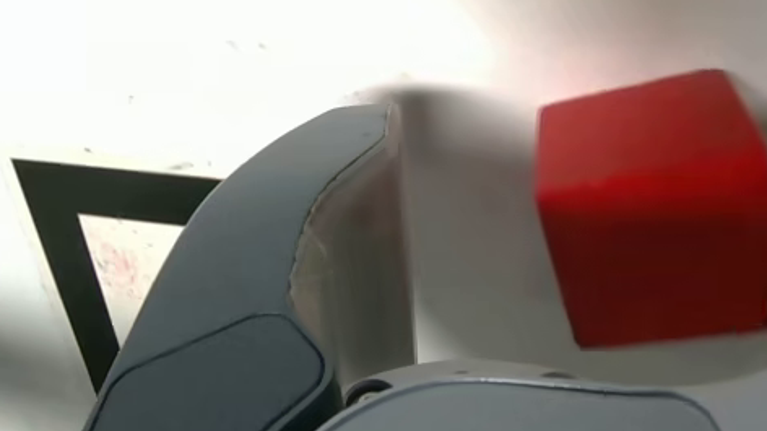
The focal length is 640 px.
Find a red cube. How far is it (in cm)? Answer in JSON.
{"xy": [655, 197], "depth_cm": 11.0}
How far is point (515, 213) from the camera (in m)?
0.165
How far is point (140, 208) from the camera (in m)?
0.191
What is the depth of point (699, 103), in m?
0.125
